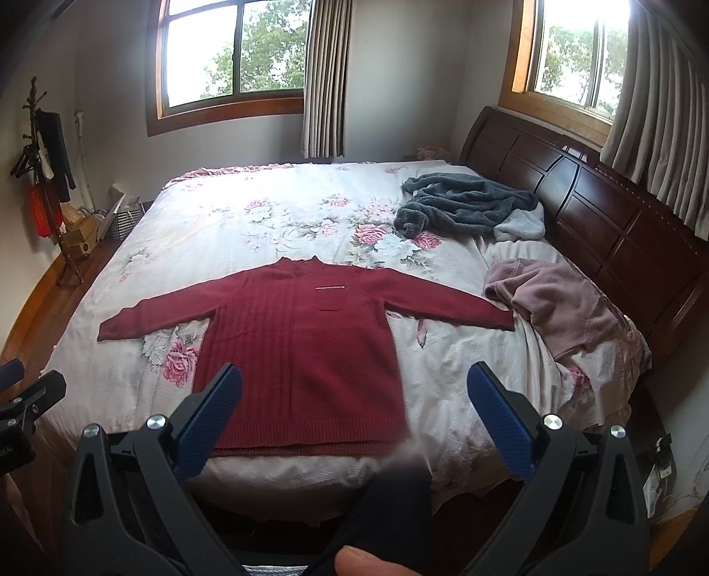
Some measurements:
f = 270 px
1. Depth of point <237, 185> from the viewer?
~133.6 cm
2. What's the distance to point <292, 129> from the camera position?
~189.4 cm
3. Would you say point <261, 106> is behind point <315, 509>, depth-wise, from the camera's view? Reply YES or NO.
YES
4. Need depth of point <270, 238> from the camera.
~100.4 cm
